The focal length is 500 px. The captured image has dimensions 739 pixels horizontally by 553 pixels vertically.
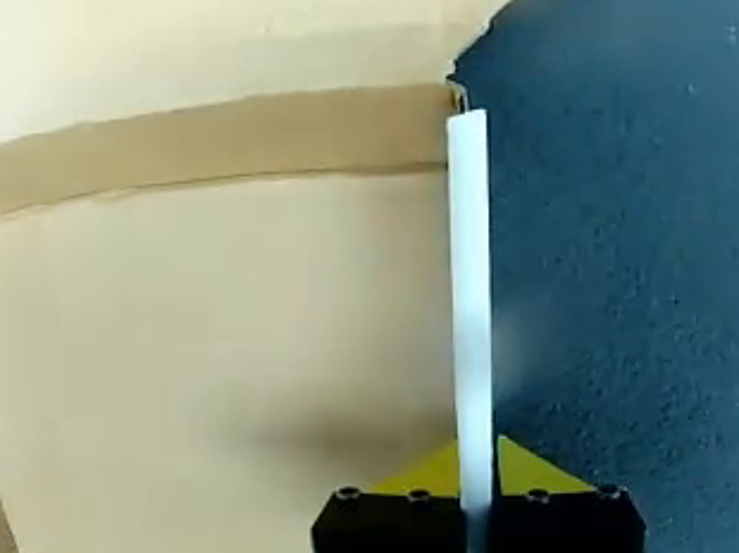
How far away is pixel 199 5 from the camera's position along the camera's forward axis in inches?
4.82

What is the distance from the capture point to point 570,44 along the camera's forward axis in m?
0.102

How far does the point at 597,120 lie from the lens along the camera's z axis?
0.101 meters

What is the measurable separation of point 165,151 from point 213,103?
18 mm

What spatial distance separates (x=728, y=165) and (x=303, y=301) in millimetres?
106

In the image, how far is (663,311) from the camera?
99 millimetres

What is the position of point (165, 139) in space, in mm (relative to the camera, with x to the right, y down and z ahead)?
(-57, -36, 125)

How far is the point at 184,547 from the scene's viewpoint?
0.130 m

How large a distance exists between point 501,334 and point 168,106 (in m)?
0.105

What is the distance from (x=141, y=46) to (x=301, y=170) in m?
0.069

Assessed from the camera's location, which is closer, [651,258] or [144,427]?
[651,258]

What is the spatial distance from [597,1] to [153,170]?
0.399ft

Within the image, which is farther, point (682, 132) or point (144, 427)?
point (144, 427)

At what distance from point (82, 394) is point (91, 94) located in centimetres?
9.0

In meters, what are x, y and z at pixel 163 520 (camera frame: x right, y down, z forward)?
(-0.067, 0.072, 0.132)

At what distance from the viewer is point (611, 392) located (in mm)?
103

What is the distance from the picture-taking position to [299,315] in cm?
11.7

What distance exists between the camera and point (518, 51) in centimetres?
10.5

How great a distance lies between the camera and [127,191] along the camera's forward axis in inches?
5.06

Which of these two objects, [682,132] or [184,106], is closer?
[682,132]

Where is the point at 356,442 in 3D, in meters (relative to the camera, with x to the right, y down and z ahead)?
(-0.004, 0.039, 0.116)
